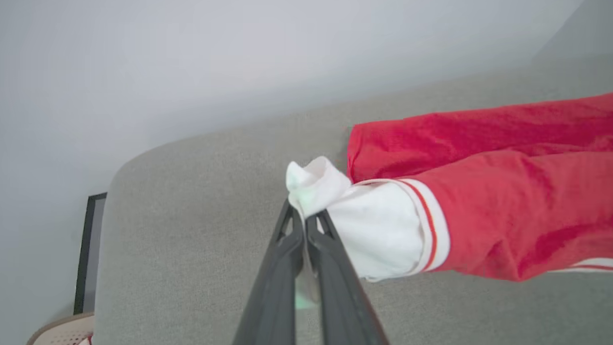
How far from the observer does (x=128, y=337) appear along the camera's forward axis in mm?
319

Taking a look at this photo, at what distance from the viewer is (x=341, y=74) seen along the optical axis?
0.48 metres

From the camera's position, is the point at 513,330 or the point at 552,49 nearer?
the point at 513,330

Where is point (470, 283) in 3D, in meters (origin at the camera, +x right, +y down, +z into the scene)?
(0.208, 0.141, 0.312)

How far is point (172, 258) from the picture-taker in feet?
1.18

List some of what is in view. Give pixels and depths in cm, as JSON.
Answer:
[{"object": "beige perforated basket", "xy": [57, 334], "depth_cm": 48.6}]

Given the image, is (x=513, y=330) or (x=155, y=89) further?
(x=155, y=89)

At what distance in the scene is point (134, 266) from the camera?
36.3 cm

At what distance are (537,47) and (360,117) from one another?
1.436 ft

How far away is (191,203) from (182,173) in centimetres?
6.8

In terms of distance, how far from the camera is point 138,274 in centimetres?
35.6

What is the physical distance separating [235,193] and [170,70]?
0.780ft

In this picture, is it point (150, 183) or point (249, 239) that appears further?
point (150, 183)

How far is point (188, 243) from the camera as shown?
36.6 centimetres

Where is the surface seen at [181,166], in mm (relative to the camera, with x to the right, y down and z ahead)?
(-225, -10, 440)

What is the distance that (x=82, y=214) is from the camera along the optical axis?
71.0 cm

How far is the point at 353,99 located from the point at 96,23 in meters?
0.46

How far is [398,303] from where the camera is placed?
0.31m
